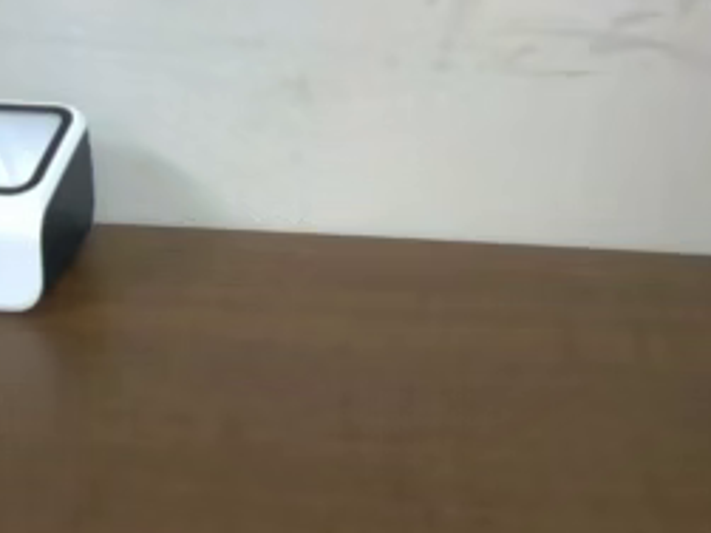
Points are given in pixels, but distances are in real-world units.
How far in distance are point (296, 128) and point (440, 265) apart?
131mm

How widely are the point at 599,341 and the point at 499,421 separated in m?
0.105

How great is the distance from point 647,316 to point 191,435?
281mm

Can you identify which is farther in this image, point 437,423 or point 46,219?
point 46,219

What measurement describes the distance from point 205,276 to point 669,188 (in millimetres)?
307

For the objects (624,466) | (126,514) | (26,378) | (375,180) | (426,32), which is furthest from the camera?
(375,180)

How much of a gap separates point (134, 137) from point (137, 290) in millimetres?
127

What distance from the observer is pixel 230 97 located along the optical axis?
0.611m

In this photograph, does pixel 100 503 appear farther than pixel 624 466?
No

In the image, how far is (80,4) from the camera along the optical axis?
0.592 meters

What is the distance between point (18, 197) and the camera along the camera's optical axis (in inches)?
20.16

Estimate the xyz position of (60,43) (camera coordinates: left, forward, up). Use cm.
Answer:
(19.3, 60.4, 14.4)

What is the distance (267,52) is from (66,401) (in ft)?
0.883

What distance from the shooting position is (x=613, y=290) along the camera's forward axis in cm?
57.1

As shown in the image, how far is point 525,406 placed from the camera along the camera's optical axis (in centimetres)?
44.9

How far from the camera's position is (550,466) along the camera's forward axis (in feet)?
1.333

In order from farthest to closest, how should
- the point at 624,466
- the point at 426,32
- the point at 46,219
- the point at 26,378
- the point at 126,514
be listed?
the point at 426,32
the point at 46,219
the point at 26,378
the point at 624,466
the point at 126,514

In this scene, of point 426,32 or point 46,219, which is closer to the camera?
point 46,219

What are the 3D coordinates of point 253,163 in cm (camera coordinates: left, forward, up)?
(7.0, 62.7, 6.9)

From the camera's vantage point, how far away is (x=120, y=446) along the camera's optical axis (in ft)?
1.337

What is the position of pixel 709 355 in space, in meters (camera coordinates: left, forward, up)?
(-0.190, 0.501, -0.049)

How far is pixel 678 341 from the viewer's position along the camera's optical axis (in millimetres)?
517

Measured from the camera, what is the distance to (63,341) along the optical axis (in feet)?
1.617
